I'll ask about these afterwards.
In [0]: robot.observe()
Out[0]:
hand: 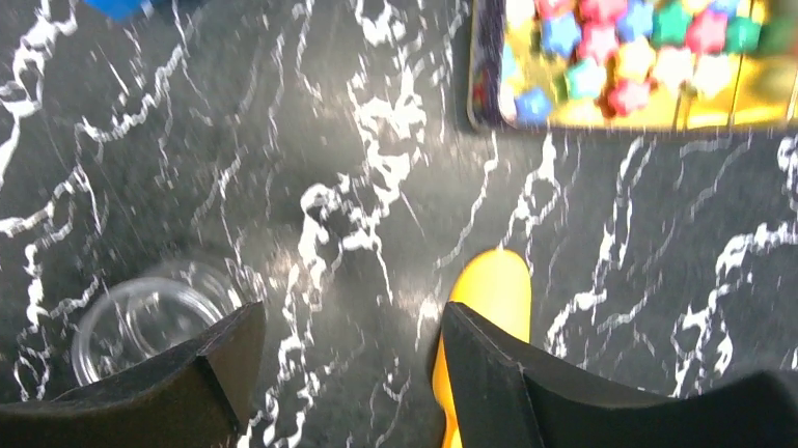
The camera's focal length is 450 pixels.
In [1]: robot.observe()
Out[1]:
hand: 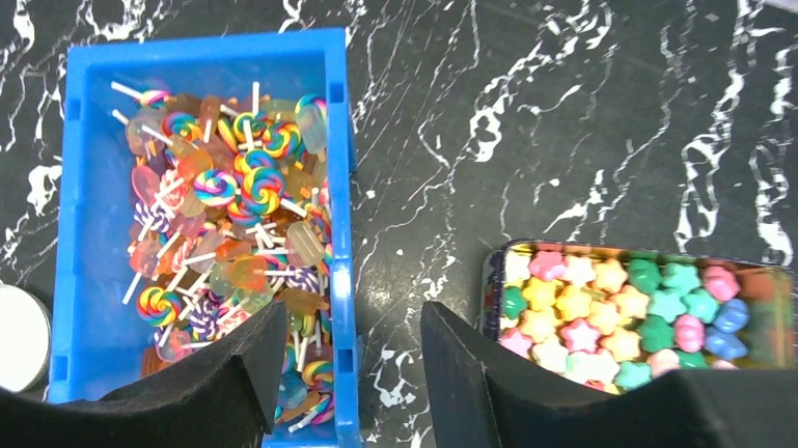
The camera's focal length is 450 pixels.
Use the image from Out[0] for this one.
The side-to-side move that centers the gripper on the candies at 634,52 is 166 millimetres to the right.
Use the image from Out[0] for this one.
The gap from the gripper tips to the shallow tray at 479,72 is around 176 millimetres.
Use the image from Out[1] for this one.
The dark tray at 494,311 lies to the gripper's right.
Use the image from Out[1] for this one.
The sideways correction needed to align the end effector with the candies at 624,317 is 183 millimetres to the right.
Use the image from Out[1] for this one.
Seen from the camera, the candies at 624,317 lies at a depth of 302 millimetres.
